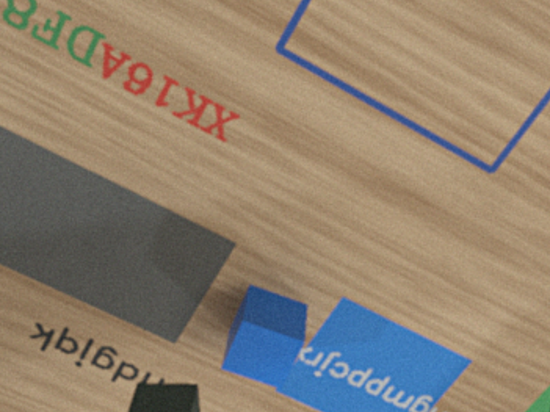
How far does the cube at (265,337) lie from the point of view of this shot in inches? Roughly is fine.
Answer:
11 inches
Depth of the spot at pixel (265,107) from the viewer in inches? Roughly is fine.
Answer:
10 inches
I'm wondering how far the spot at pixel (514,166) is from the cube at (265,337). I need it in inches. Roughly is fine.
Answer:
4 inches
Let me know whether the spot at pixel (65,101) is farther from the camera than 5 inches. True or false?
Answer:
true
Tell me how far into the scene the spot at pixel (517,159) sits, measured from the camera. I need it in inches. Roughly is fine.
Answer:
10 inches
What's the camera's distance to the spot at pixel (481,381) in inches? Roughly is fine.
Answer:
12 inches
